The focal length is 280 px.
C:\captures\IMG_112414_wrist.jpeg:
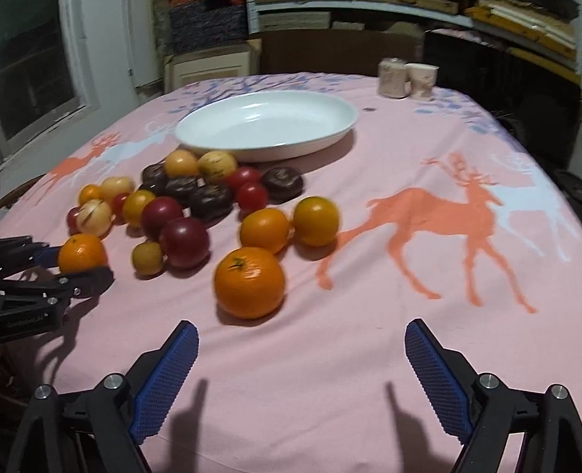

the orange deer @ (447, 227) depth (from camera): 226 mm
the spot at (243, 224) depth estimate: 204 mm
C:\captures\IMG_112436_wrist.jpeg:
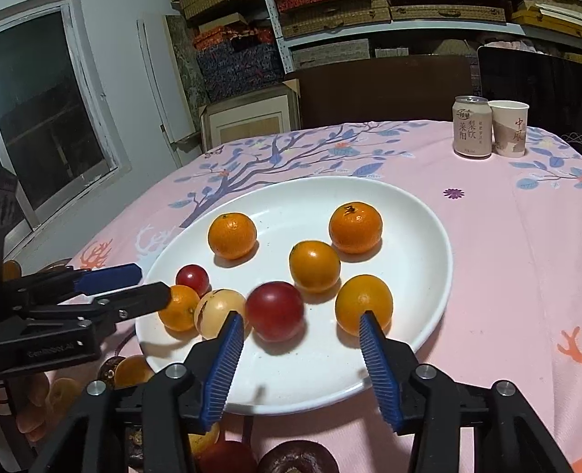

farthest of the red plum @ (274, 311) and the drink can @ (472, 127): the drink can
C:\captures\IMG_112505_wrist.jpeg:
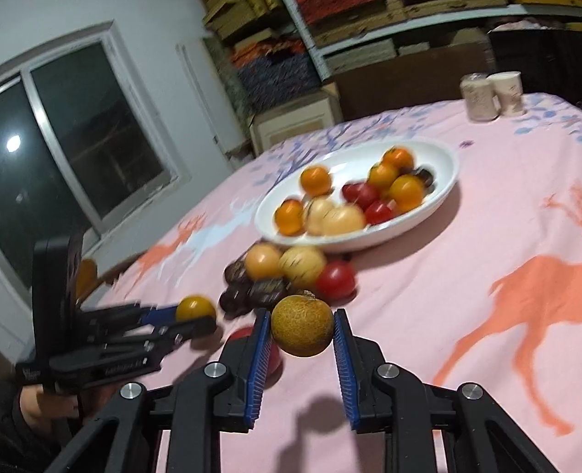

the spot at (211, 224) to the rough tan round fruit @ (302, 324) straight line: 418 mm
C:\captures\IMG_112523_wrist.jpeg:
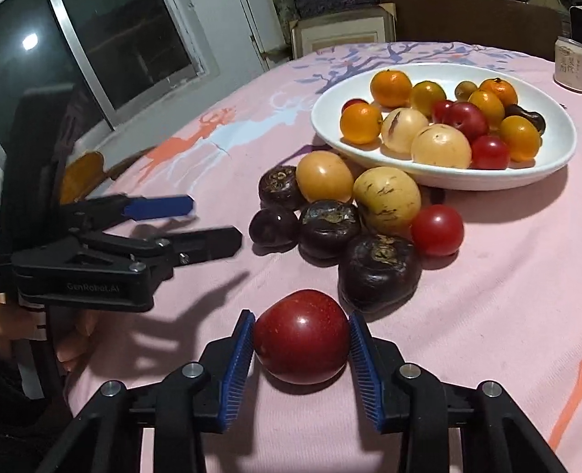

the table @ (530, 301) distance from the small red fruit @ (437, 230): 66 mm
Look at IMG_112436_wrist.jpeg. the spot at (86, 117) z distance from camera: 1088 mm
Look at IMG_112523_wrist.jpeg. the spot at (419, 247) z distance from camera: 140 mm
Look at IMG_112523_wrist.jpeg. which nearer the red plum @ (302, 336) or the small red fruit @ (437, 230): the red plum
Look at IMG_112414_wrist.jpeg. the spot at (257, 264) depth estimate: 161 mm
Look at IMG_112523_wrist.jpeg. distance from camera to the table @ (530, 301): 104 mm
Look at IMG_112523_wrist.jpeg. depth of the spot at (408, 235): 149 mm
